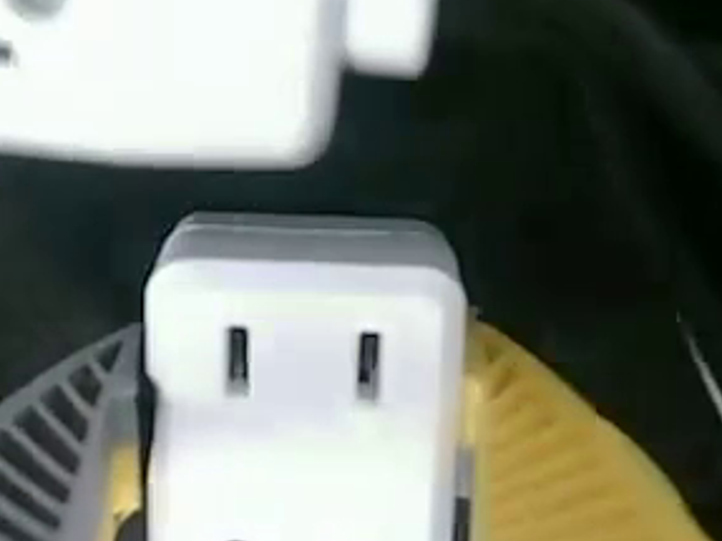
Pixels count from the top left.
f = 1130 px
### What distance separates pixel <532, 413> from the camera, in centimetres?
It's about 10.3 cm away.

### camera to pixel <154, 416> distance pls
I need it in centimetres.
Roughly 10.3 cm.

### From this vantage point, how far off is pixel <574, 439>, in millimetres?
It's about 101 mm away.

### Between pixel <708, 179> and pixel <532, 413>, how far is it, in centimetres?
My estimate is 2.8 cm.

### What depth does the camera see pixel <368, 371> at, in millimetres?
102 mm from the camera.

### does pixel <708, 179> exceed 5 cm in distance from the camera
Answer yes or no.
Yes

